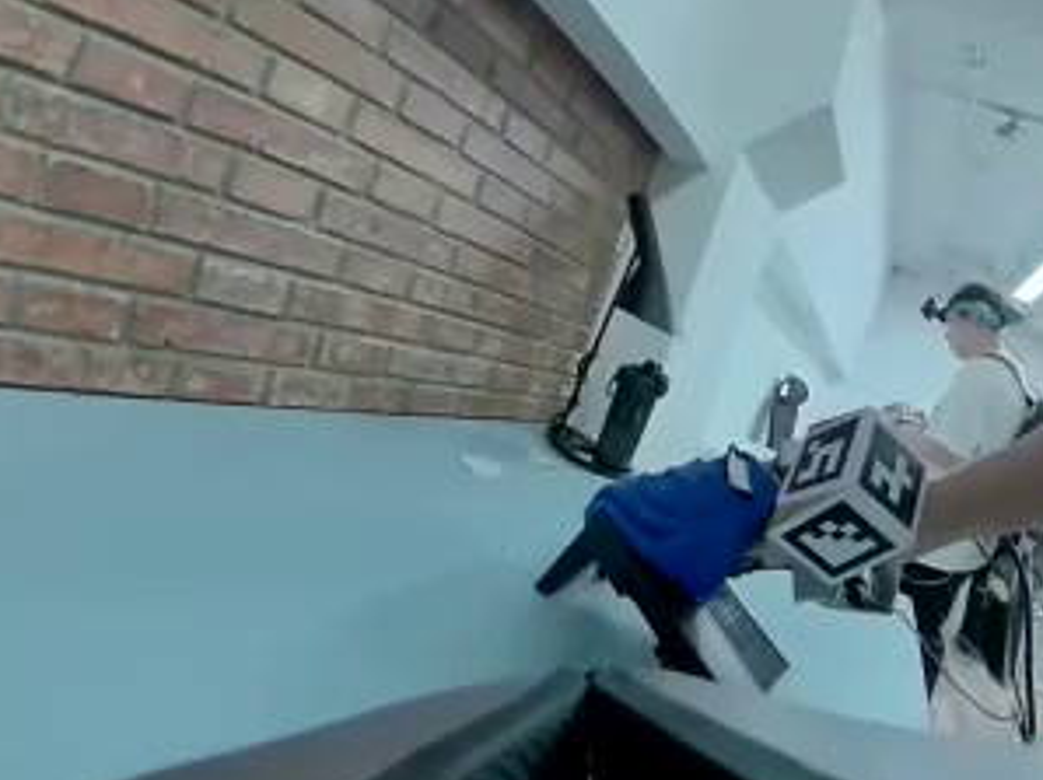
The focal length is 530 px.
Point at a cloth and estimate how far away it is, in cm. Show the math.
Location: (691, 519)
Edges: (646, 558), (729, 458)
Apparent span = sqrt((729 - 646)^2 + (558 - 458)^2) = 130 px
Physical span: about 10.0 cm
Depth = focal length * physical span / apparent span = 530 * 10.0 / 130 = 40.8 cm
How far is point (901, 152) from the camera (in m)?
3.626
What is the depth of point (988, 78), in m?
2.411
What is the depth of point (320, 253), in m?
0.616
